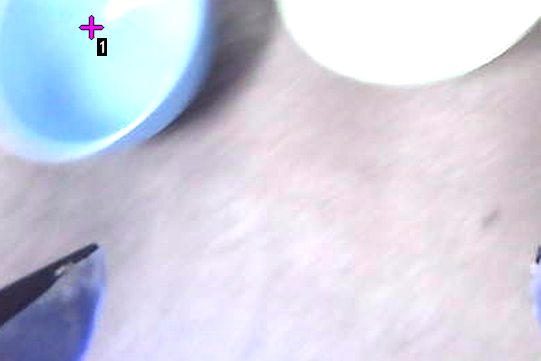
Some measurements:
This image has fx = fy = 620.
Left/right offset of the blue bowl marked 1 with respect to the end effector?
left 14.6 cm
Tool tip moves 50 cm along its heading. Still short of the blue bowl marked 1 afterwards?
no
